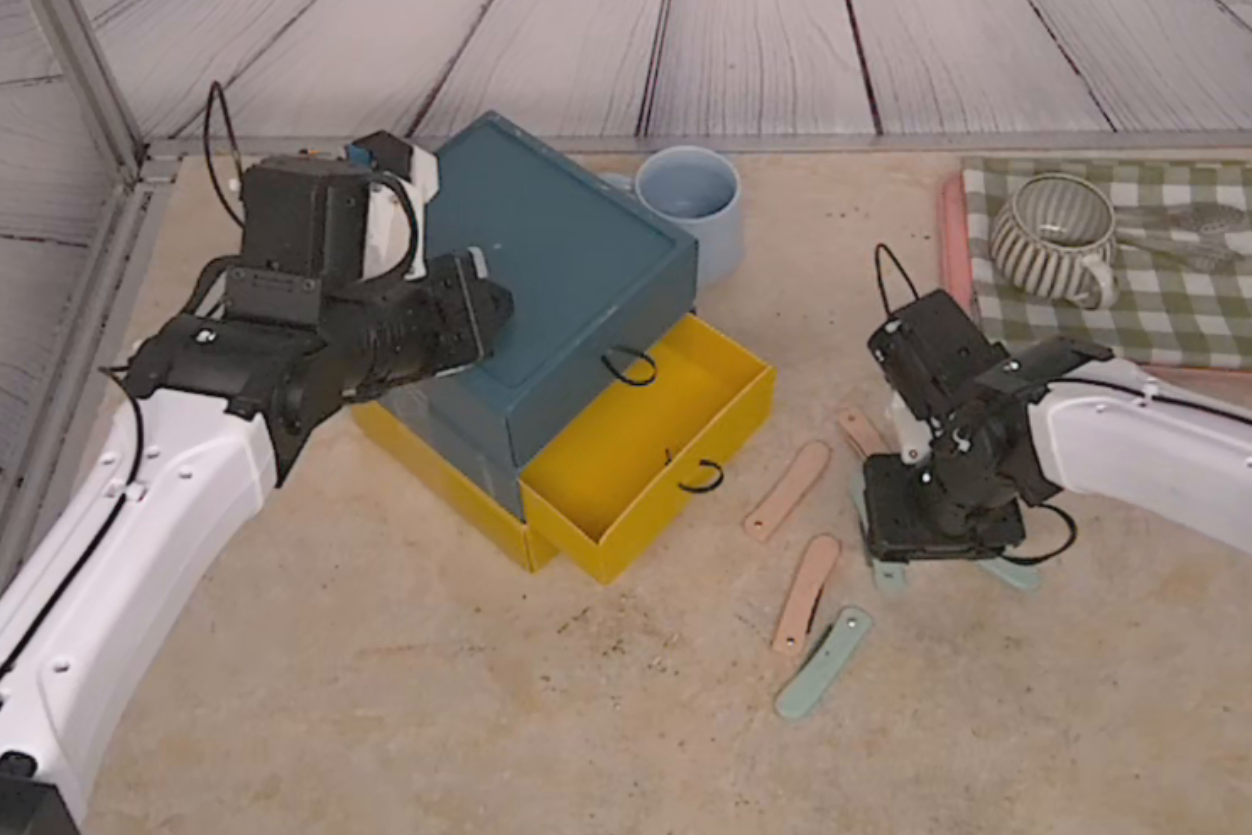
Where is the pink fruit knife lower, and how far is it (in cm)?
(815, 568), 94.1 cm
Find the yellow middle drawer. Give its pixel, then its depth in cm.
(656, 457), 85.0 cm
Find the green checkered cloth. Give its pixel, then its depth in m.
(1224, 261), 1.112 m
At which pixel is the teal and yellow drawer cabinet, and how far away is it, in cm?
(605, 398), 87.4 cm
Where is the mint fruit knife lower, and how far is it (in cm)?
(855, 626), 91.5 cm
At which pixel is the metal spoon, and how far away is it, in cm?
(1210, 237), 115.3 cm
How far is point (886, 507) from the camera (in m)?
0.843
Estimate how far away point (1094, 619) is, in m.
0.923
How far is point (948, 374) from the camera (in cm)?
76.3
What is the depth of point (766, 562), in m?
0.953
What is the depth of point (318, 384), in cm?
60.3
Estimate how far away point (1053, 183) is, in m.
1.109
